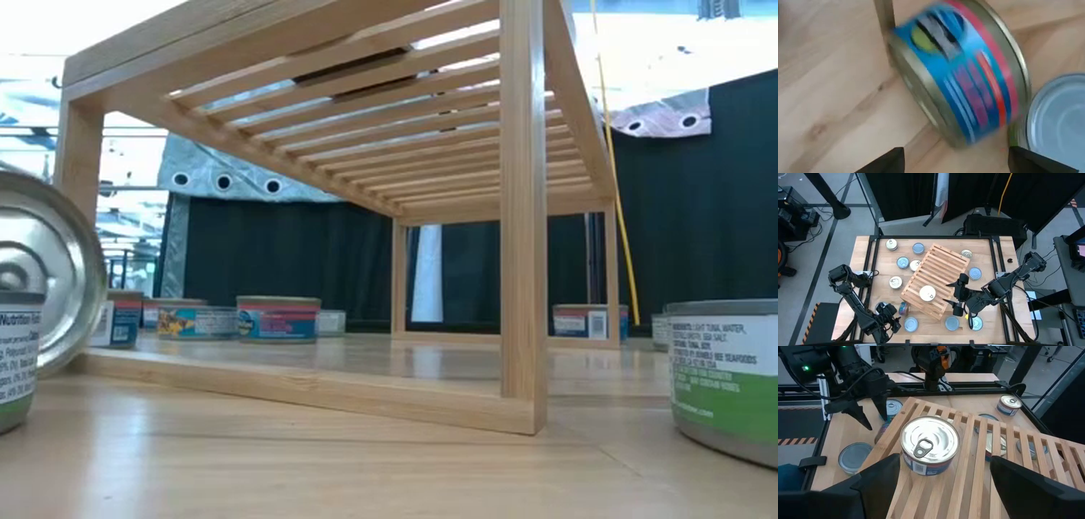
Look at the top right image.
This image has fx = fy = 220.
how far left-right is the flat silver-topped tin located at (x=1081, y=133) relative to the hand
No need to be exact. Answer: Right 88 mm.
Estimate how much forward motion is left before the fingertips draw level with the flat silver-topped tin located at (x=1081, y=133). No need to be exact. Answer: Around 39 mm.
